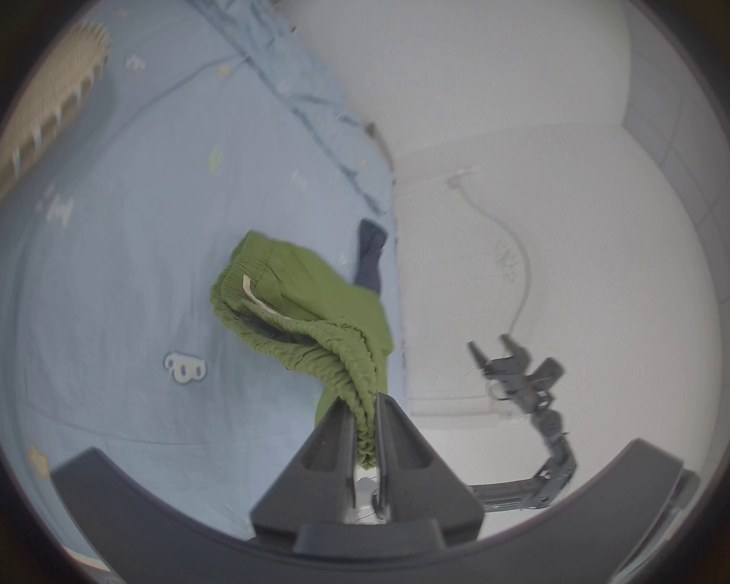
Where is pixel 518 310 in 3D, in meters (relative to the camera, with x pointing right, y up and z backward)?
(0.685, -0.081, -0.743)

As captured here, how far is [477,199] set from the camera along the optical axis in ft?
3.265

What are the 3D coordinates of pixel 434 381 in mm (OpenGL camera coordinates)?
(309, -401, -814)

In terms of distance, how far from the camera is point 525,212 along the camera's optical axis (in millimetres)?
845

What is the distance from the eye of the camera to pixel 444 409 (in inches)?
29.62

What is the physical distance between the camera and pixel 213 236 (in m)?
0.221

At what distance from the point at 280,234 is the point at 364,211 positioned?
1.589ft

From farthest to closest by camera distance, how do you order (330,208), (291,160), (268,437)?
(330,208) > (291,160) > (268,437)

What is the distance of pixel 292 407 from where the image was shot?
0.300 metres

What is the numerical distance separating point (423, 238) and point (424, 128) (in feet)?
3.361

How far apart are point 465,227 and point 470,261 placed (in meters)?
0.210

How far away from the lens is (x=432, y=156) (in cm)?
134.1

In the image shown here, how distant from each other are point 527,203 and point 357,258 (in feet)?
3.379

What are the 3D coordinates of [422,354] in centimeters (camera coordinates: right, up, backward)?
(26.8, -28.8, -87.9)

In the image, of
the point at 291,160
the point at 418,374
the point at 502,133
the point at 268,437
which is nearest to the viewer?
the point at 268,437

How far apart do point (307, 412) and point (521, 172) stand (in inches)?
62.78

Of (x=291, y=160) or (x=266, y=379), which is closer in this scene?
(x=266, y=379)

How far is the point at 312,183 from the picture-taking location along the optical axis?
1.466 feet

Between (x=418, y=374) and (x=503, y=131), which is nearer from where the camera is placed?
(x=418, y=374)

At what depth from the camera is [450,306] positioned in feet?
2.928

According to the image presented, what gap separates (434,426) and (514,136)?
200.7 centimetres

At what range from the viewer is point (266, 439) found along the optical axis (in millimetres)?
237

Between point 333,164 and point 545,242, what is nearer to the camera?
point 333,164
